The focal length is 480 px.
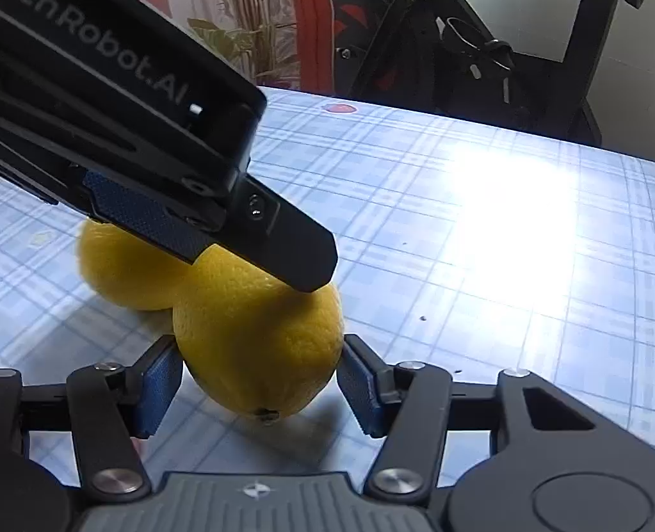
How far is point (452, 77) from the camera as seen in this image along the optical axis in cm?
96.0

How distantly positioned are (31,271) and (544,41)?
115.8 centimetres

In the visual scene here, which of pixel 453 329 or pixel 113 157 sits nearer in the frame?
pixel 113 157

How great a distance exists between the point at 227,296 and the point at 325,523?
0.079 metres

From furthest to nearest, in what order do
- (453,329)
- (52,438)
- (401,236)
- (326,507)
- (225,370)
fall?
(401,236) > (453,329) > (52,438) > (225,370) > (326,507)

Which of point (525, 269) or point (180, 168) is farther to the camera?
point (525, 269)

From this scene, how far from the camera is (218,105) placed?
2.77 inches

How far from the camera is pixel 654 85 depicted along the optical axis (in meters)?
0.819

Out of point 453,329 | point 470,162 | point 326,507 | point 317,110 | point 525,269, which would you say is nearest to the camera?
point 326,507

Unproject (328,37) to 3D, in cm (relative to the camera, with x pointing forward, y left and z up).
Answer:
(104.2, -1.4, 53.3)

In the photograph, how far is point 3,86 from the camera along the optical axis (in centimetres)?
5.4

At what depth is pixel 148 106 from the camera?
2.44 inches

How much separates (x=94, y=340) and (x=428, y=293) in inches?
5.94

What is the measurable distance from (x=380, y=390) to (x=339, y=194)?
18.5 centimetres

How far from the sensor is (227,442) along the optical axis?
159 millimetres

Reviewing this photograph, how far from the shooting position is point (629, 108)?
0.895 metres

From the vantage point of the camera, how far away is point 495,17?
41.36 inches

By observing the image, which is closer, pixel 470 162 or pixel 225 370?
pixel 225 370

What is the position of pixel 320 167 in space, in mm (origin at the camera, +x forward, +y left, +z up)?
(303, 4, 63)

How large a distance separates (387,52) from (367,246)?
957 millimetres

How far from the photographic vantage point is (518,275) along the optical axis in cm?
21.5

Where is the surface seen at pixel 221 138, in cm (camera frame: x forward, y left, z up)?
(7.2, 1.6, 2.0)
